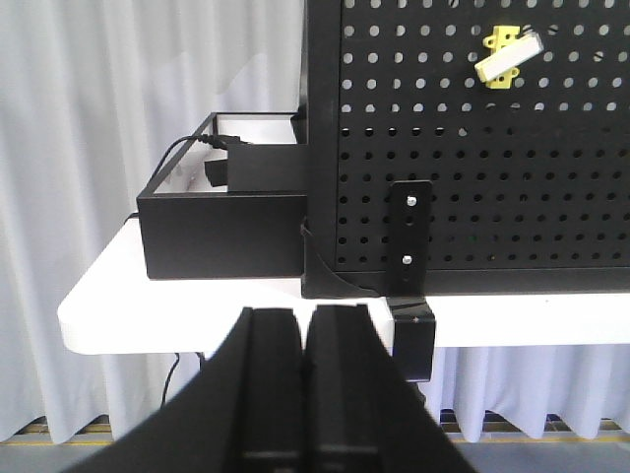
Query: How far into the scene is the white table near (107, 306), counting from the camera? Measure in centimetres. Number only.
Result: 36.9
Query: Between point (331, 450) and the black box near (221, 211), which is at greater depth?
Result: black box near (221, 211)
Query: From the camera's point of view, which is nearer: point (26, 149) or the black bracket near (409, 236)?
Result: black bracket near (409, 236)
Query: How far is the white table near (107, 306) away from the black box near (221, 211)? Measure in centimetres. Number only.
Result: 11.2
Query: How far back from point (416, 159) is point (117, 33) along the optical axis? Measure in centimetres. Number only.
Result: 54.5
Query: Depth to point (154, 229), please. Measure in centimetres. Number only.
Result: 38.6
